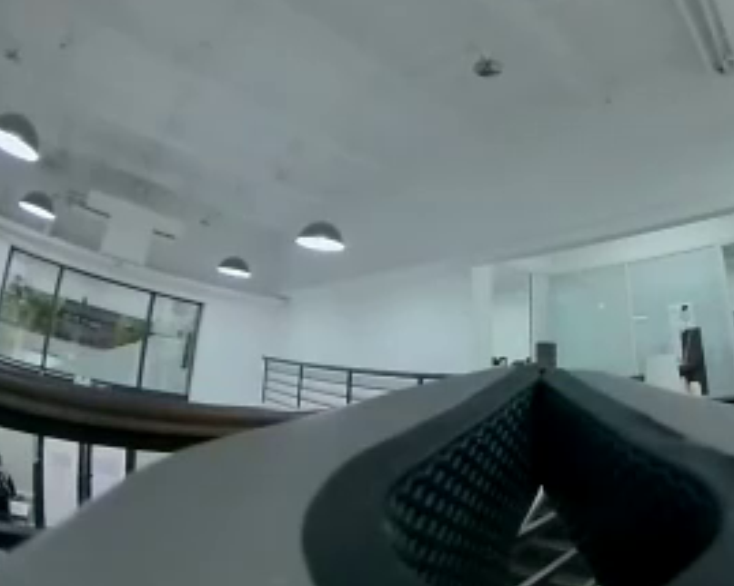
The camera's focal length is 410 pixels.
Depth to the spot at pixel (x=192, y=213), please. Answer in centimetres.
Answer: About 723.5 centimetres.
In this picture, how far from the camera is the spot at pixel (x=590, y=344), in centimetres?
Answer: Looks like 502.3 centimetres.
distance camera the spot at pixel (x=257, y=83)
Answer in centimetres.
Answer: I'd say 402.4 centimetres.
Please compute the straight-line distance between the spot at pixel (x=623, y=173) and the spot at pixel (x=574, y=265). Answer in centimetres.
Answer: It comes to 233.1 centimetres.
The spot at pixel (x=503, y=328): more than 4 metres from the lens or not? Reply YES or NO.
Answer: YES.
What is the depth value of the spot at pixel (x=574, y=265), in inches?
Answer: Somewhere near 201.8 inches.
